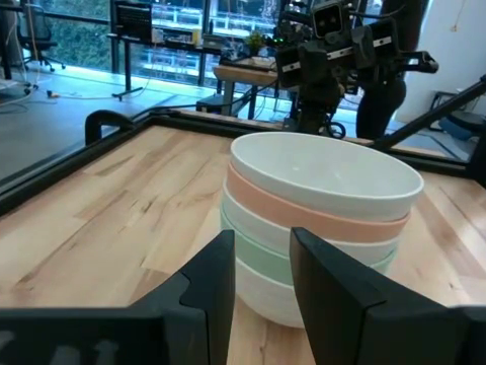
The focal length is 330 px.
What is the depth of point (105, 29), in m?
4.242
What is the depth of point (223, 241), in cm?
9.4
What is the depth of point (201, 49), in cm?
346.1
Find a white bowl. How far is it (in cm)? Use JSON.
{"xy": [325, 172], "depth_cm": 31.2}
